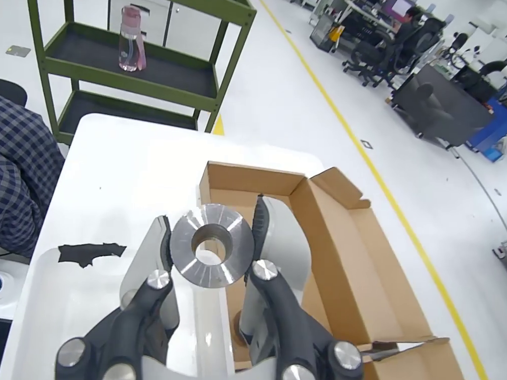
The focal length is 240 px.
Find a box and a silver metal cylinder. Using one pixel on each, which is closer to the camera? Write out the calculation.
Box: pixel (359, 292), depth: about 37.8 cm
Silver metal cylinder: pixel (213, 222), depth: about 11.8 cm
Compare the depths: 11.8 < 37.8
Closer: silver metal cylinder
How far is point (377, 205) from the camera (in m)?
1.614
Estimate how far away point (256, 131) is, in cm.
166.3
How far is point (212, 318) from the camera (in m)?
0.289
